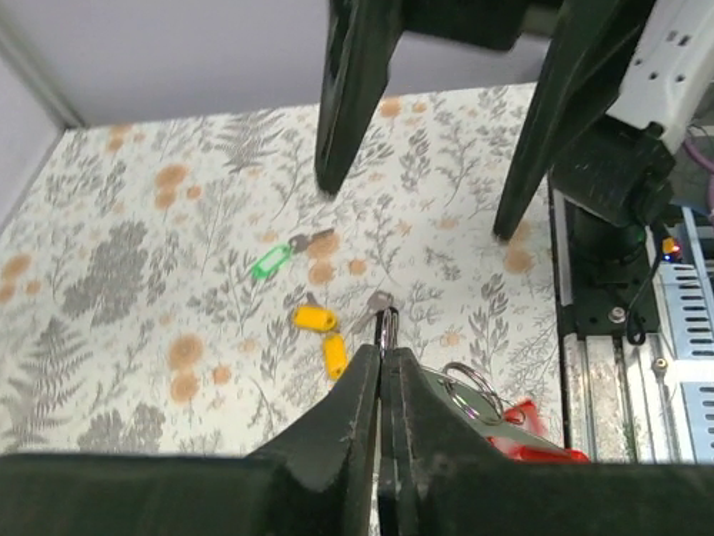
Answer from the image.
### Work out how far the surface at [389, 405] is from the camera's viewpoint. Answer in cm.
Its depth is about 9.9 cm.

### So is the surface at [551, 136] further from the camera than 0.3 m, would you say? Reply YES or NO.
NO

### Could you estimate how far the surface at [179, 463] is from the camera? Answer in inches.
The surface at [179, 463] sits about 1.3 in away.

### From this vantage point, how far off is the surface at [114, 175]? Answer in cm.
It's 78.4 cm away.

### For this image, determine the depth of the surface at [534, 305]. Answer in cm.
I'd estimate 50.8 cm.

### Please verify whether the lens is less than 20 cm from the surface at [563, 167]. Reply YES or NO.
NO

